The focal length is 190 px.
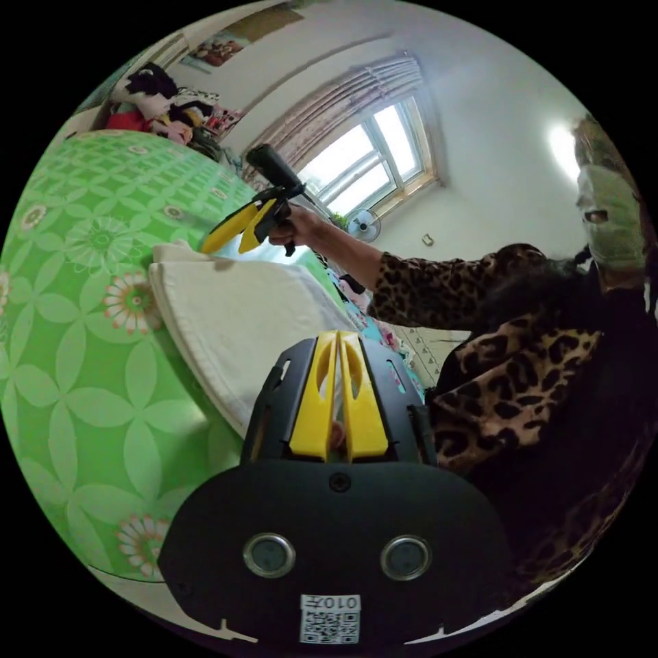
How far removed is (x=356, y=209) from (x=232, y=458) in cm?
359.5

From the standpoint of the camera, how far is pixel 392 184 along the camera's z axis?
2.597 meters

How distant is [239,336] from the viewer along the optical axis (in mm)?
208

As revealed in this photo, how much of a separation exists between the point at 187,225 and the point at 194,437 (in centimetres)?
32.6

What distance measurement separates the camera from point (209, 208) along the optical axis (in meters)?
0.323

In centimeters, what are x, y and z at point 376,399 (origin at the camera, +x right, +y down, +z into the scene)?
(2.0, 2.7, 7.9)

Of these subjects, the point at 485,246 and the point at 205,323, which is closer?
the point at 205,323

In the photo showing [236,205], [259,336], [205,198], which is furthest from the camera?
[236,205]

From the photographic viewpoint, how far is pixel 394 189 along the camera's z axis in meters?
2.638

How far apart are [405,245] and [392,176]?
3.968ft

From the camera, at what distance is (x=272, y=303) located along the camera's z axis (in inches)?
11.31

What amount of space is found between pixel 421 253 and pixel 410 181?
137.6 centimetres

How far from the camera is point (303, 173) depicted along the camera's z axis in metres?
1.983

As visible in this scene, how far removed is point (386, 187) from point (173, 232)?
11.962 ft

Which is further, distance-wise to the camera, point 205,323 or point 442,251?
point 442,251

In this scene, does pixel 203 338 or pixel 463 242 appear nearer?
pixel 203 338

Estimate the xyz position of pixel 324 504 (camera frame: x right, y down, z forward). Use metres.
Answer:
(-0.002, 0.046, 0.041)

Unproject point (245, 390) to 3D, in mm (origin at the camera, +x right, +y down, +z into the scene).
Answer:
(-88, 55, 181)

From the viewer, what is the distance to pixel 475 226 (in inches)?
89.83

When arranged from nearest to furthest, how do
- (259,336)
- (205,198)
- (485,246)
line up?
1. (259,336)
2. (205,198)
3. (485,246)

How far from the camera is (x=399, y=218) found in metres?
2.902

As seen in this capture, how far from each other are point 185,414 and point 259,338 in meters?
0.125

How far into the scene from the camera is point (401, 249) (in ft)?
9.670
